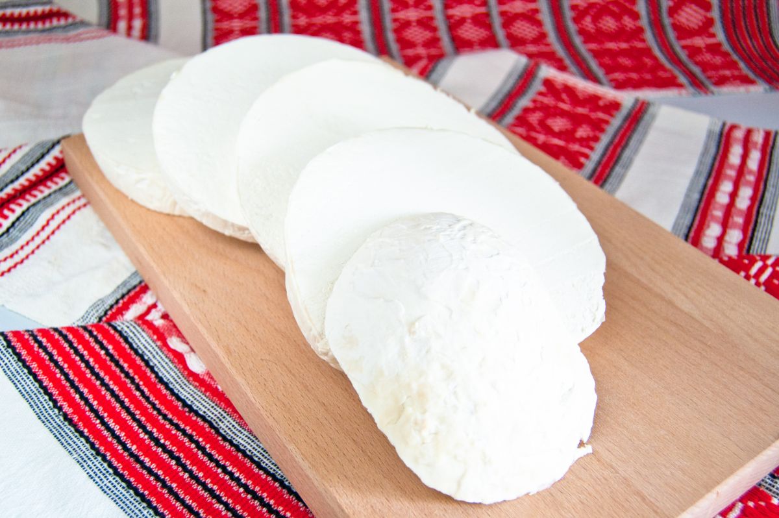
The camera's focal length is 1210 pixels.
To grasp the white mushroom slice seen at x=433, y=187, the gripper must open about 12.0 cm.
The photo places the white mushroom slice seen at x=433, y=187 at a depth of 48.0 cm.
